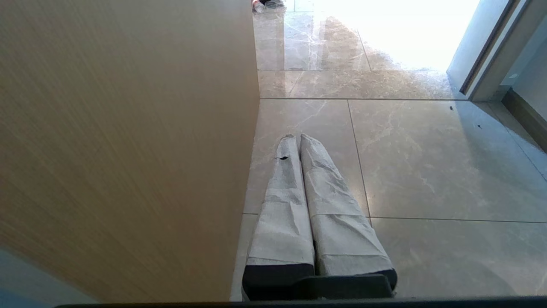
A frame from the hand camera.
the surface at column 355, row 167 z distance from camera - 39 inches
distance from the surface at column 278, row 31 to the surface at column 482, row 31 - 42 inches
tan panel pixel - column 120, row 141
